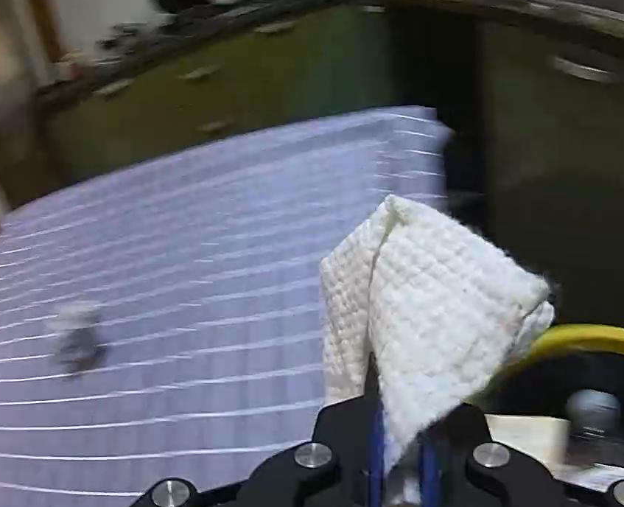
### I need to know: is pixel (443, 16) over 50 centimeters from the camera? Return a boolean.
True

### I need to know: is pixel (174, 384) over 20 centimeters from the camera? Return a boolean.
True

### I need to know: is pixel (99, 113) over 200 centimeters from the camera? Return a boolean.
False

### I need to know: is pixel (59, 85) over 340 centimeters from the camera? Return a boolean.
False

